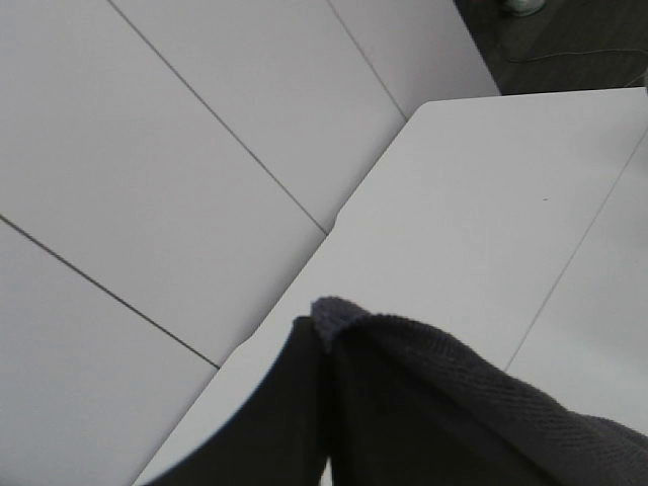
Say the depth of the point at (574, 59).
It's roughly 2201 millimetres from the lens.
i need the depth for the point at (179, 262)
Around 1038 millimetres.
Need the closer of the point at (238, 470) and the point at (330, 286) to the camera.
The point at (238, 470) is the nearer one.
